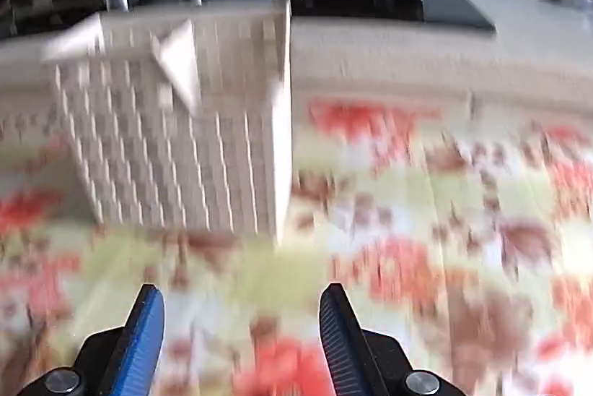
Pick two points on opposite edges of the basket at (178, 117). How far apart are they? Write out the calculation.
True size ≈ 16.3 cm
Edge pixels: (166, 6), (170, 229)
Size in pixels = sqrt((170 - 166)^2 + (229 - 6)^2) = 223 px
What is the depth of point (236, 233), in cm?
31.0
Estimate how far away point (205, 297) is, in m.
0.279
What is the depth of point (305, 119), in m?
0.440
